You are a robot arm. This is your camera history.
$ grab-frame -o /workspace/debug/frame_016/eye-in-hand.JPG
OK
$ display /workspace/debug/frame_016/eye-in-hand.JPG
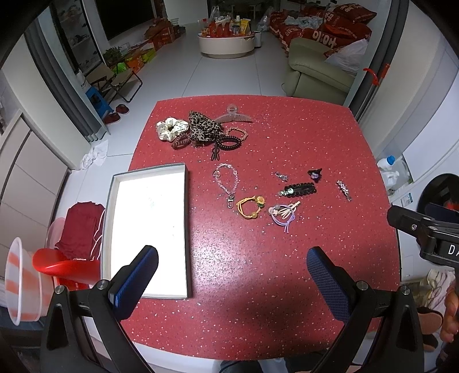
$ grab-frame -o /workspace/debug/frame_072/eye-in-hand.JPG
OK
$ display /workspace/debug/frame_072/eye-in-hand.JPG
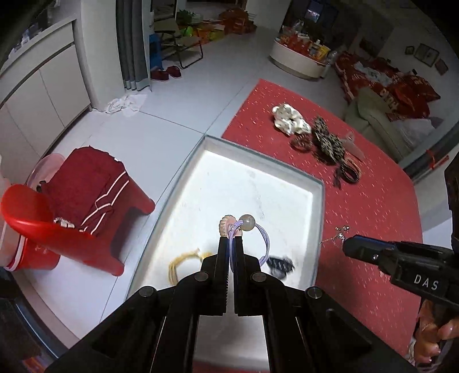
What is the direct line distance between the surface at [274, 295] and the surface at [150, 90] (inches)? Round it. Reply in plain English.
Looks like 62 inches.
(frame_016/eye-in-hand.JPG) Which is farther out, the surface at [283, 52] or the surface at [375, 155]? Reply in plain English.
The surface at [283, 52], I'd say.
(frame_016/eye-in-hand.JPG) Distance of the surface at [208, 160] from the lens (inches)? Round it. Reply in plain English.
It's about 17 inches away.
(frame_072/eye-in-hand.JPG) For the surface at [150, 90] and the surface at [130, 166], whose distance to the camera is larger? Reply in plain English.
I'd go with the surface at [150, 90].
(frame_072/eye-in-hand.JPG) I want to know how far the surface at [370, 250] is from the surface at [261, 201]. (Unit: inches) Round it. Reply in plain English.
~7 inches
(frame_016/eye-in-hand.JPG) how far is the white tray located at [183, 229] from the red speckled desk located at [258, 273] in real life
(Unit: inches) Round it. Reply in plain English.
I get 7 inches.
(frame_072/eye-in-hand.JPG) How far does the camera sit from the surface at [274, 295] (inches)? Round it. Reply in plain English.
Approximately 3 inches.
